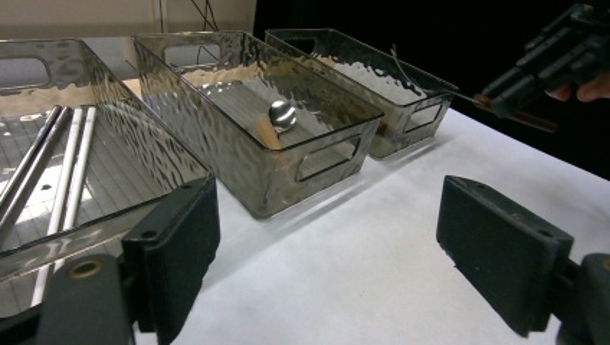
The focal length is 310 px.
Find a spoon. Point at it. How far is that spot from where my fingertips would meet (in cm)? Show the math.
Where the fingertips would meet: pixel (331, 193), depth ≈ 11.4 cm
Spoon: pixel (282, 111), depth ≈ 37.7 cm
Forward = object depth − fingertip depth = 37.7 − 11.4 = 26.3 cm
Right of the fingertips ≈ -3.6 cm
Down from the fingertips ≈ -8.2 cm
Distance = √(forward² + right² + down²) = √(26.3² + (-3.6)² + (-8.2)²) = 27.8 cm
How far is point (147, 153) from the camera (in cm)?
27.3
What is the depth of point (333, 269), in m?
0.249
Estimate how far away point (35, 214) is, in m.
0.232
